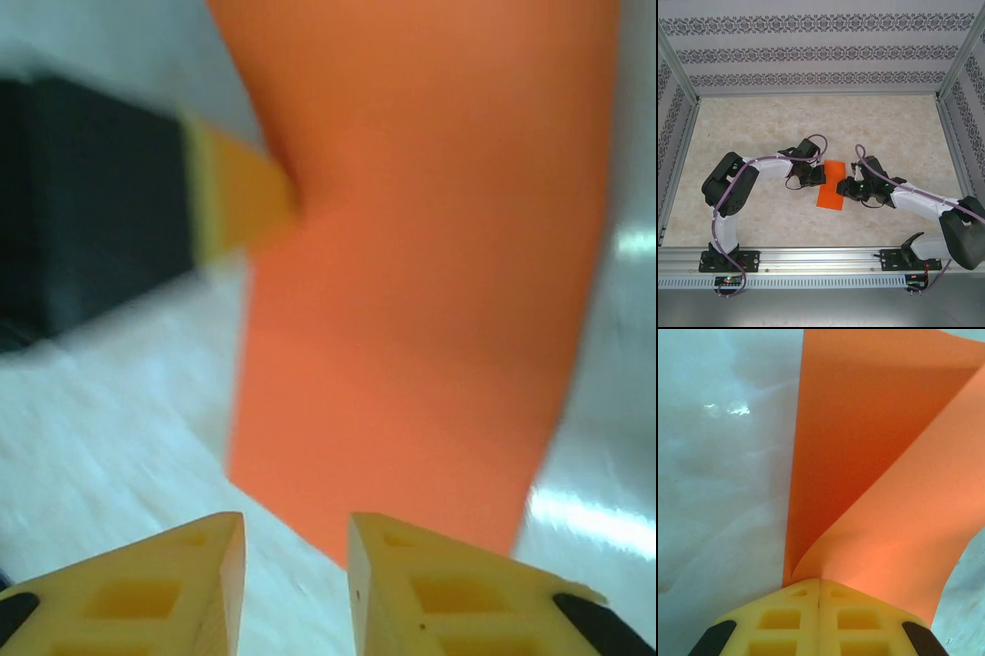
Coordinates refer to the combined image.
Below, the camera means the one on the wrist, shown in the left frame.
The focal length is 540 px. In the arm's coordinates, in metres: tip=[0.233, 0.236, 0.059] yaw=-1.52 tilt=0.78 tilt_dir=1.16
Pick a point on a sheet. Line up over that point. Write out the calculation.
Sheet: pixel (431, 273)
Going straight down, the gripper lands at: (438, 454)
Error right in the image ≈ -0.003 m
Error up in the image ≈ 0.044 m
Image right, in the arm's axes = (cos(yaw), sin(yaw)) = (cos(-1.52), sin(-1.52)) = (0.051, -0.999)
Image up, in the arm's axes = (-sin(yaw), cos(yaw)) = (0.999, 0.051)
Move = error right · image right + error up · image up = -0.003 · (0.051, -0.999) + 0.044 · (0.999, 0.051) = (0.044, 0.005) m
Target = tip + move = (0.233, 0.236) + (0.044, 0.005) = (0.277, 0.241) m
Distance to move = √(0.044² + 0.005²) = 0.044 m
Lined up before the move (within 0.02 m)? 0.044 ≥ 0.02, so no
